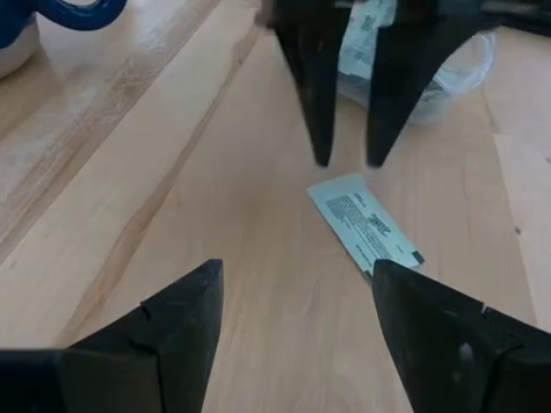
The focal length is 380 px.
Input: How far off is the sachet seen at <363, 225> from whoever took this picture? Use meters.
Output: The sachet seen at <363, 225> sits about 0.196 m away.
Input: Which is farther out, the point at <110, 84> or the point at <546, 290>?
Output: Looks like the point at <110, 84>.
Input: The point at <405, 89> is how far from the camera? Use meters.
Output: That's 0.176 m.
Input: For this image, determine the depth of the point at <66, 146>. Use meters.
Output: Around 0.194 m.
